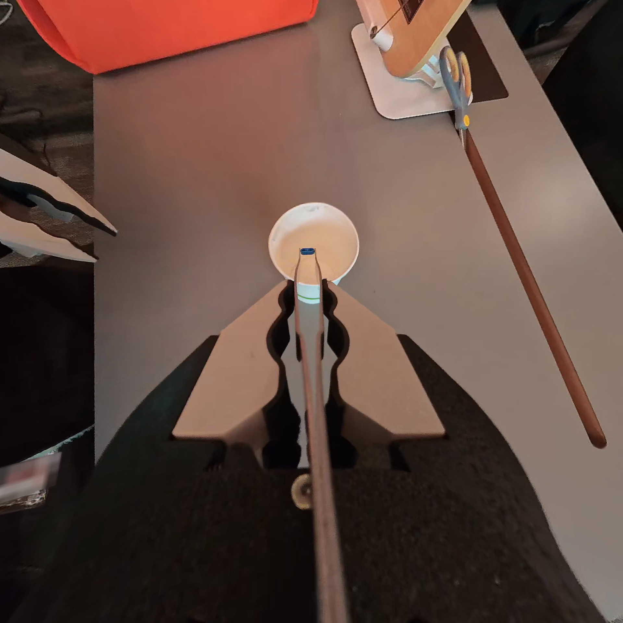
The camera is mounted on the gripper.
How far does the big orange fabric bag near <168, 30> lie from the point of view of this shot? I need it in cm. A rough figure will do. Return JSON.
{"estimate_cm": 42}
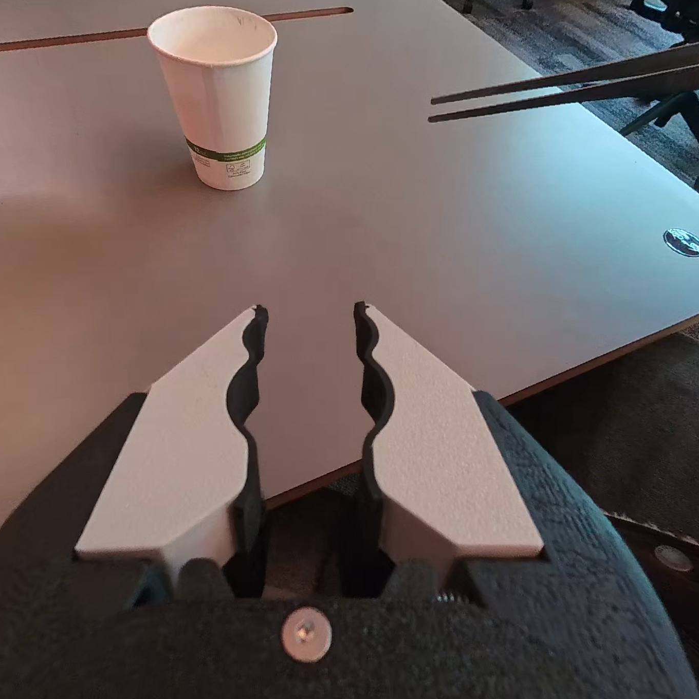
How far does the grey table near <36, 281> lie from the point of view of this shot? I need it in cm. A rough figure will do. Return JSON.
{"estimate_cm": 29}
